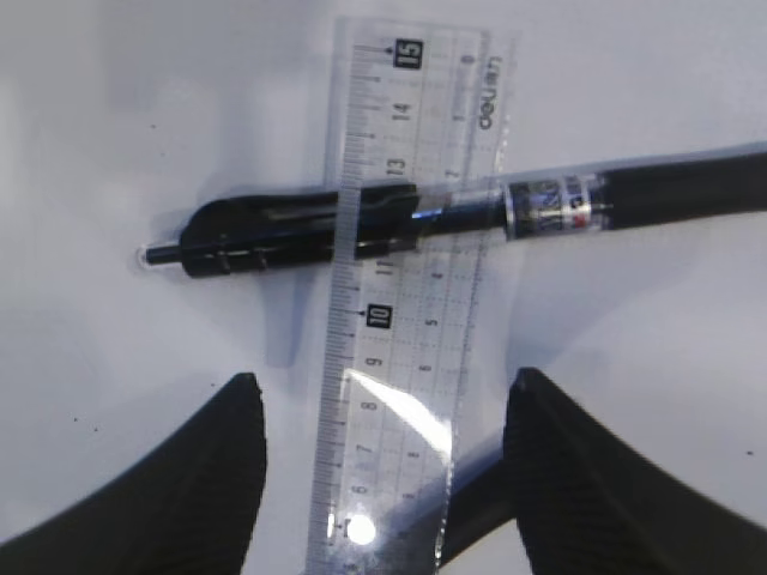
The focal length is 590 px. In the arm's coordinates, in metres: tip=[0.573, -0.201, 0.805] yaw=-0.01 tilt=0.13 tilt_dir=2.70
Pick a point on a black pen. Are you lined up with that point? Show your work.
Black pen: pixel (479, 211)
Where the gripper would land: (380, 386)
Error right in the picture ≈ 0.019 m
Error up in the picture ≈ 0.036 m
Picture right, in the arm's axes = (cos(yaw), sin(yaw)) = (cos(-0.01), sin(-0.01)) = (1.000, -0.010)
Picture up, in the arm's axes = (-sin(yaw), cos(yaw)) = (0.010, 1.000)
Move = error right * picture right + error up * picture up = 0.019 * (1.000, -0.010) + 0.036 * (0.010, 1.000) = (0.019, 0.036) m
Goal = tip + move = (0.573, -0.201) + (0.019, 0.036) = (0.592, -0.165) m
Length of the move = sqrt(0.019^2 + 0.036^2) = 0.041 m
Lined up (within 0.02 m)? 0.041 >= 0.02, so no
